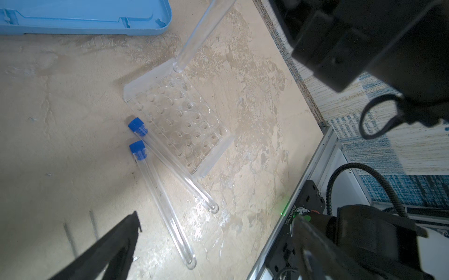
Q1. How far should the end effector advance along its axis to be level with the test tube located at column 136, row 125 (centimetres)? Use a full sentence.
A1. The along-axis distance from the fingertips to the test tube located at column 136, row 125 works out to 11.5 cm.

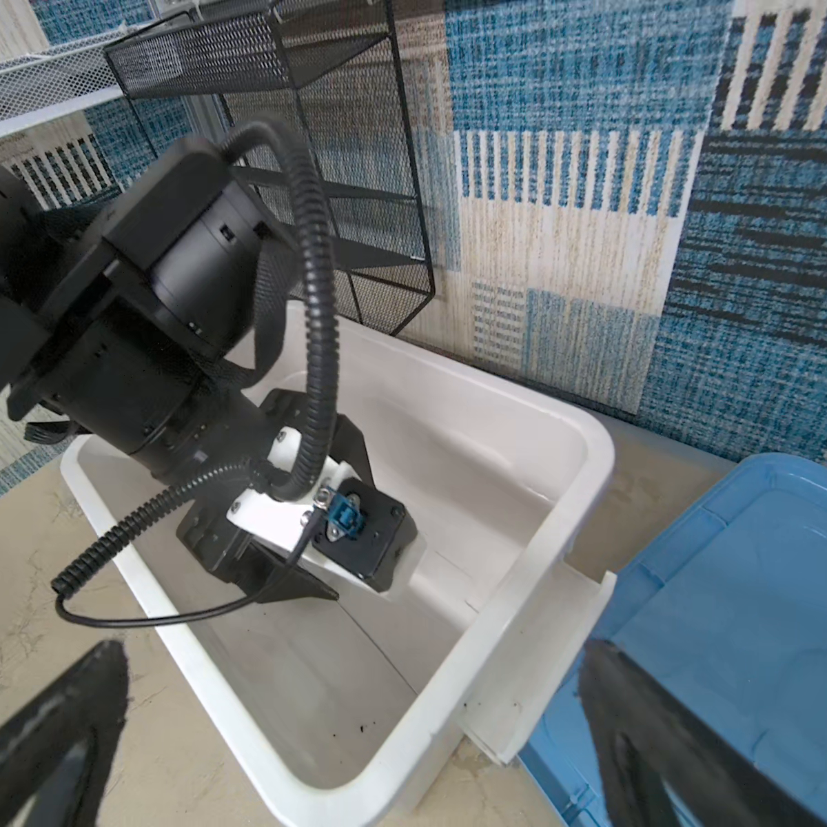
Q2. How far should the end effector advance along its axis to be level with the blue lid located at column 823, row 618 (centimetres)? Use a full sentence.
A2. The along-axis distance from the fingertips to the blue lid located at column 823, row 618 works out to 15.7 cm.

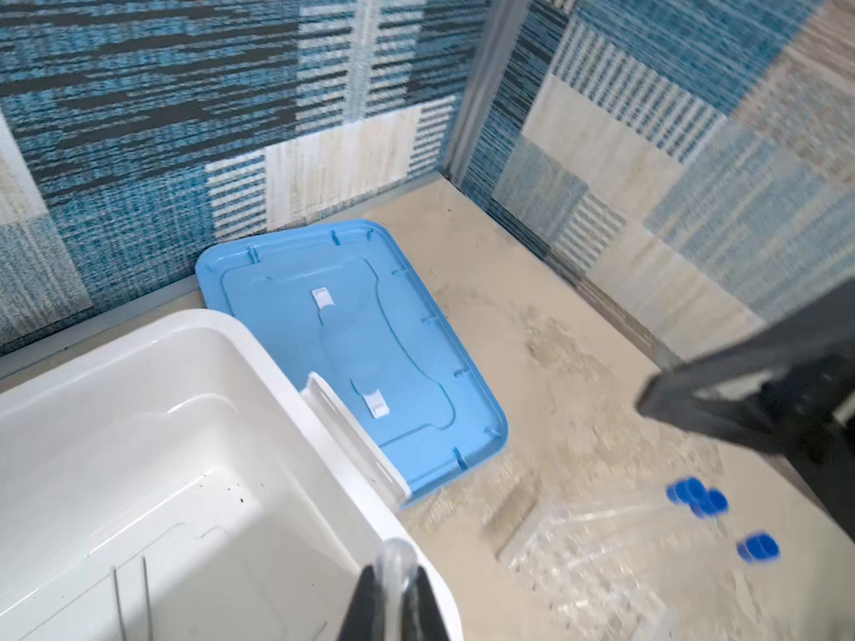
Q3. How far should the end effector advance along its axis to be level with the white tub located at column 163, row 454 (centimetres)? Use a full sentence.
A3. The along-axis distance from the fingertips to the white tub located at column 163, row 454 works out to 18.9 cm.

